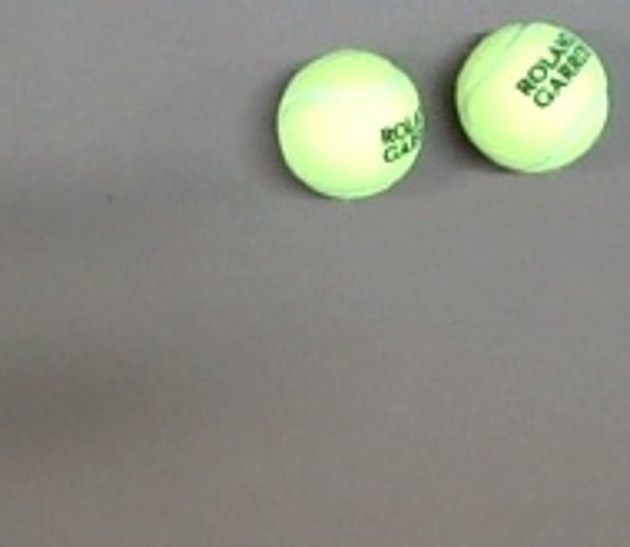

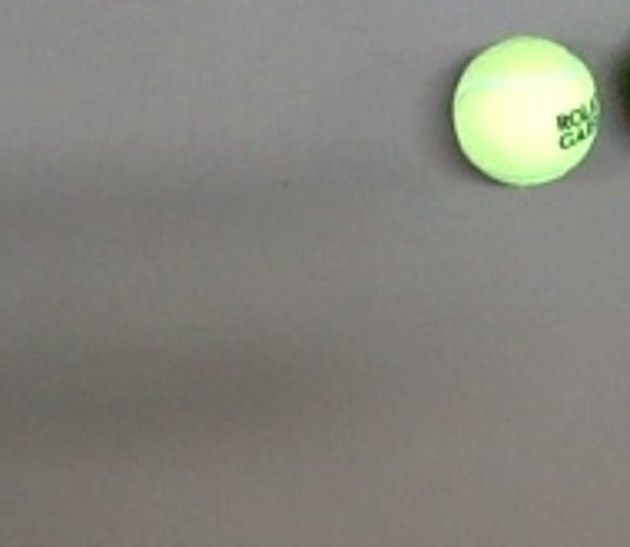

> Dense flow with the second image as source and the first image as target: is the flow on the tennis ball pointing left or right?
left
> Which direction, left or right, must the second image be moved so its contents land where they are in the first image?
left
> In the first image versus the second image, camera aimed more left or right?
right
